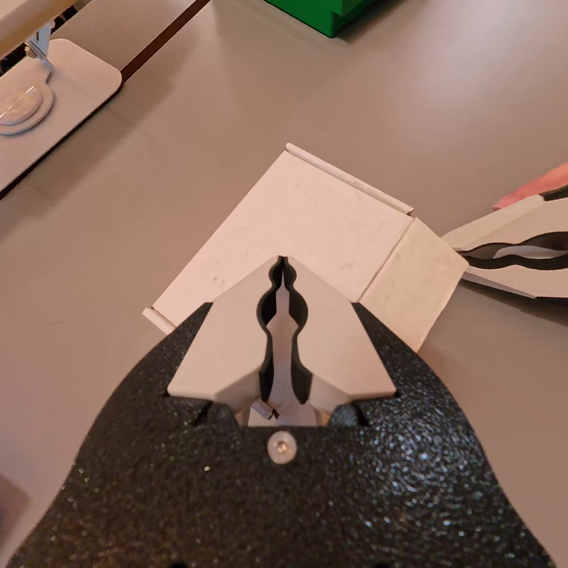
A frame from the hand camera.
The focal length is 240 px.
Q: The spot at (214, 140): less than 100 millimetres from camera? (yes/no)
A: no
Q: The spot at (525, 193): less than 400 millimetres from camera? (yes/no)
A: yes
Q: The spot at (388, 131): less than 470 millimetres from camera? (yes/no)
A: yes
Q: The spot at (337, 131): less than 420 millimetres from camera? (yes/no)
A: yes
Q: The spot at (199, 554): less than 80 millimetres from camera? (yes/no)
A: yes
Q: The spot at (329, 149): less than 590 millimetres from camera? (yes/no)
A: yes
